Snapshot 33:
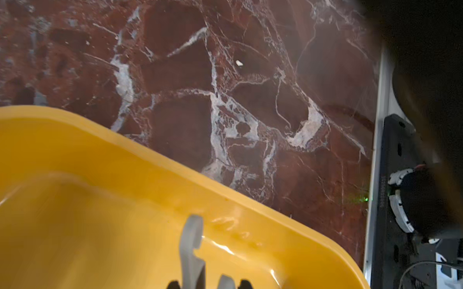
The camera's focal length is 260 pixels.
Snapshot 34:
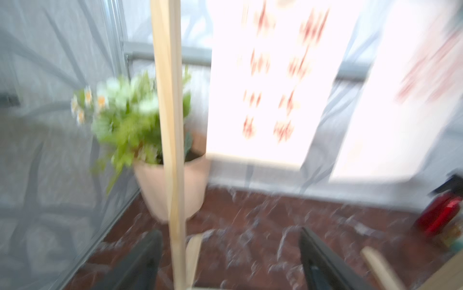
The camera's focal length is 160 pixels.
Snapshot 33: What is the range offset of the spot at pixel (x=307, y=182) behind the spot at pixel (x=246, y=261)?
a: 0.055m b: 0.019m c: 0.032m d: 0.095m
a
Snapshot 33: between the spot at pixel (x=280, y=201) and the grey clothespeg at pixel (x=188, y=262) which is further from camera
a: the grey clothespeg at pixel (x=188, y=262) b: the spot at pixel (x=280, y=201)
b
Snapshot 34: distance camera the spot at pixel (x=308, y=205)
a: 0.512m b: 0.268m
a
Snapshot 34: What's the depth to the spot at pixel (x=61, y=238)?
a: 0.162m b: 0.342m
b
